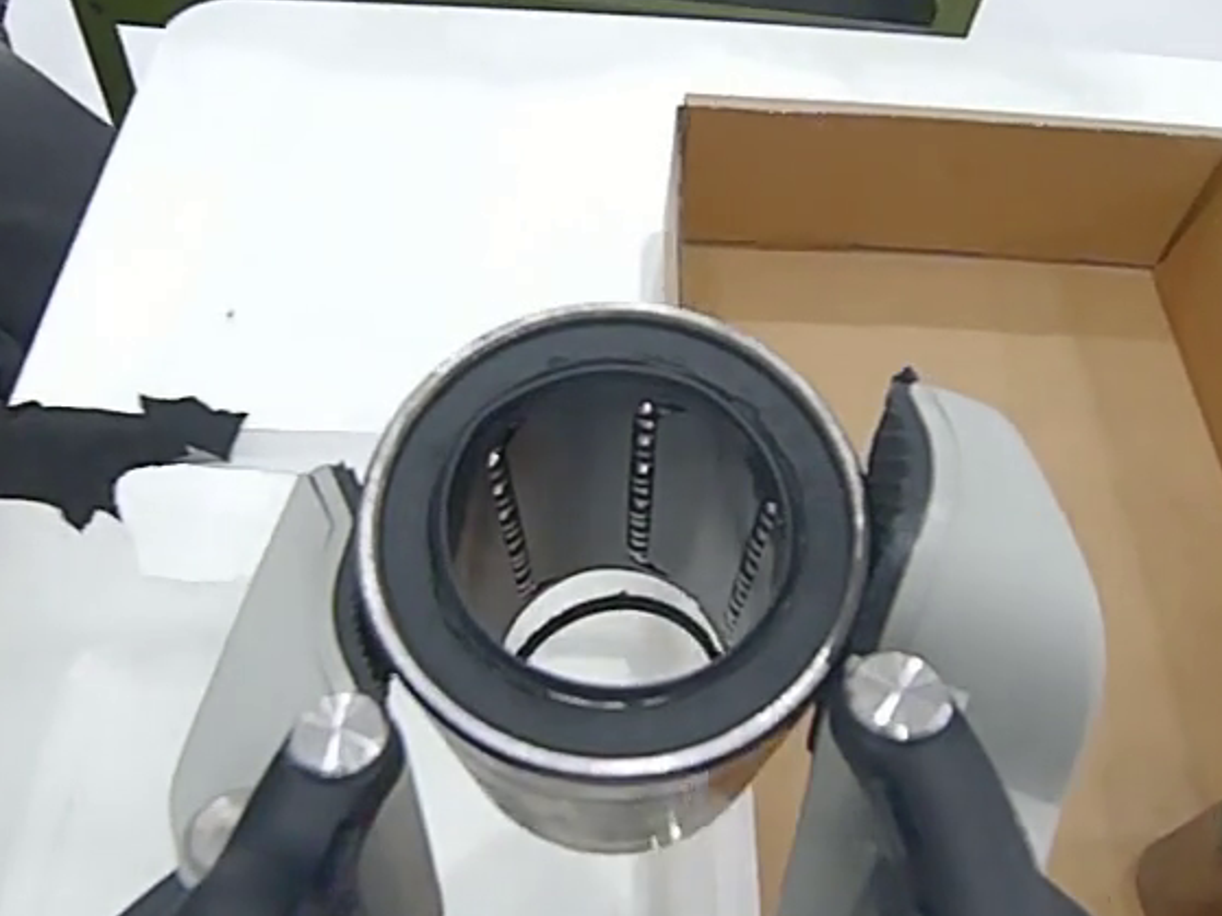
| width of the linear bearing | 51 mm |
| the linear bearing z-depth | 99 mm |
